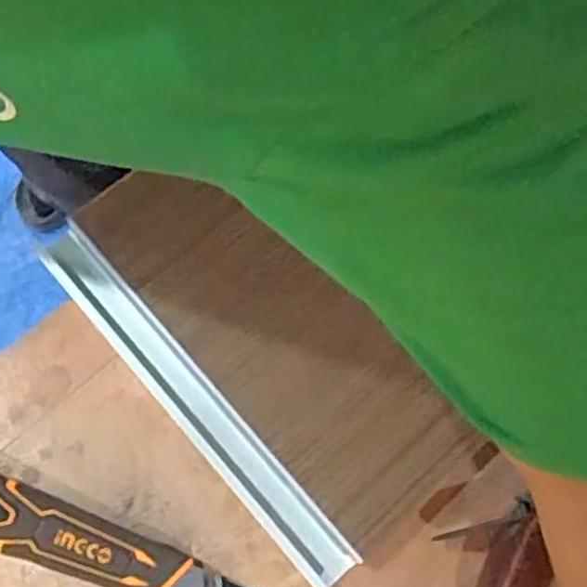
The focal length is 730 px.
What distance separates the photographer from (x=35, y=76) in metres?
0.249

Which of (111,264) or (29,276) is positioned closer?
(111,264)

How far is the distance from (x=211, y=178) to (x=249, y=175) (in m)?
0.022

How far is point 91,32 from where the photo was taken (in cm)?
21.7

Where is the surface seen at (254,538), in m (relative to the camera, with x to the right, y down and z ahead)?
(-0.027, 0.168, 0.501)

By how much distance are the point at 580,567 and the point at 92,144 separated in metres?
0.256

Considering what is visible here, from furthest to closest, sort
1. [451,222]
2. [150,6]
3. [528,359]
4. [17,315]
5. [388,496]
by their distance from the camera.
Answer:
[17,315]
[388,496]
[528,359]
[451,222]
[150,6]

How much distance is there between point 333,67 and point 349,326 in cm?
35.1

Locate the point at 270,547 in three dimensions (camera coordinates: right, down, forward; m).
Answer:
(-0.016, 0.173, 0.499)

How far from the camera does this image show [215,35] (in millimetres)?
202

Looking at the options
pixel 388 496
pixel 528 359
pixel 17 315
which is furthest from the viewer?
pixel 17 315

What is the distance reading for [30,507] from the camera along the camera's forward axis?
0.477 metres

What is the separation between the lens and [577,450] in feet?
0.854

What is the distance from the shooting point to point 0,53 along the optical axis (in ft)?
0.808

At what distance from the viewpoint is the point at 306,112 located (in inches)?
8.31

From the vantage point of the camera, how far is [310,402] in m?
0.524

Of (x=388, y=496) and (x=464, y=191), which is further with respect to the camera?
(x=388, y=496)

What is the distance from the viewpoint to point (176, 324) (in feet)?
1.739

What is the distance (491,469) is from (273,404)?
16.4cm

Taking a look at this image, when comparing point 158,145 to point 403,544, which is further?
point 403,544

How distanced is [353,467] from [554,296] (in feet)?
0.994

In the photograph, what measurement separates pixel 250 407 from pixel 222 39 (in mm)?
349

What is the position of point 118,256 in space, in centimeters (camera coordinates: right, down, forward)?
(-12.9, -2.7, 53.9)
